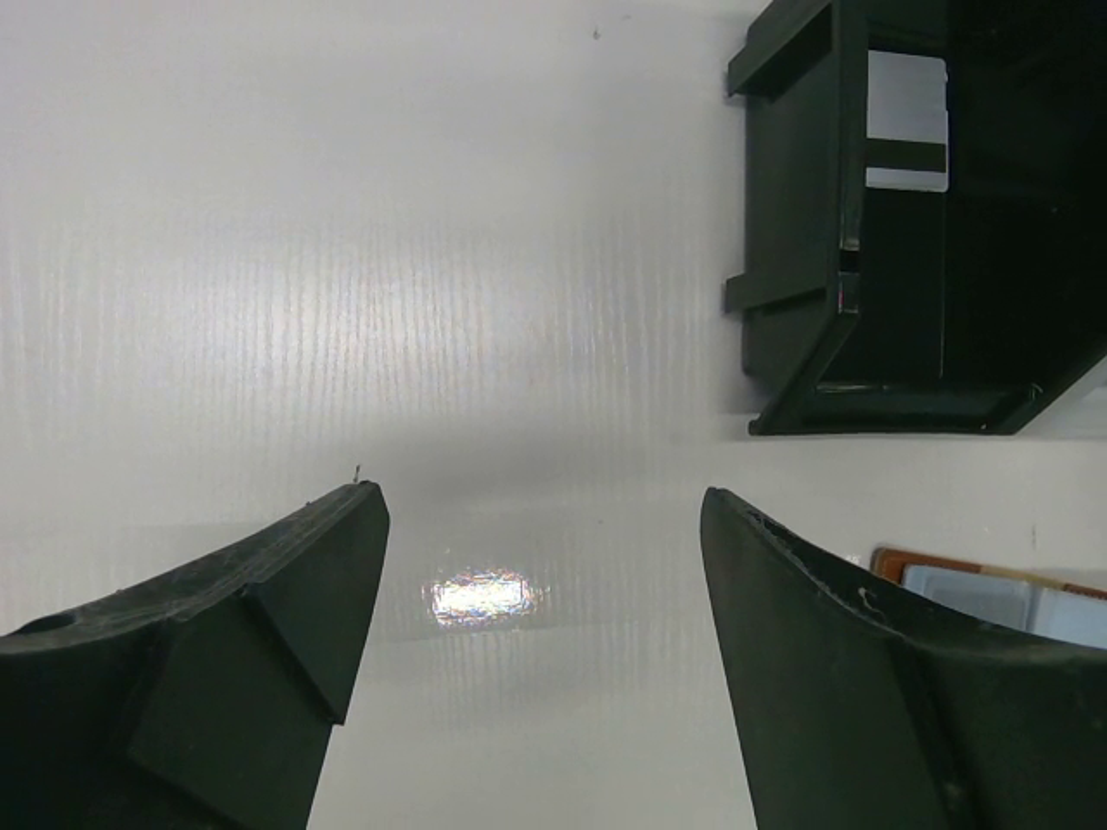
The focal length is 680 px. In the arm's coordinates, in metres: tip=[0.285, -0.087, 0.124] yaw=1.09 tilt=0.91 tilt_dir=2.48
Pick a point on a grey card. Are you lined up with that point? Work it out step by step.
Grey card: pixel (907, 118)
Where the gripper would land if lowered vertically: (484, 462)
Offset right in the image ≈ 0.181 m
Offset up in the image ≈ 0.148 m
Image right, in the arm's axes = (cos(yaw), sin(yaw)) = (cos(1.09), sin(1.09)) = (0.462, 0.887)
Image up, in the arm's axes = (-sin(yaw), cos(yaw)) = (-0.887, 0.462)
Move = offset right × image right + offset up × image up = 0.181 × (0.462, 0.887) + 0.148 × (-0.887, 0.462) = (-0.048, 0.229) m
Target = tip + move = (0.285, -0.087) + (-0.048, 0.229) = (0.237, 0.142) m
Length of the move = √((-0.048)² + 0.229²) = 0.234 m
Lined up (within 0.02 m)? 0.234 ≥ 0.02, so no
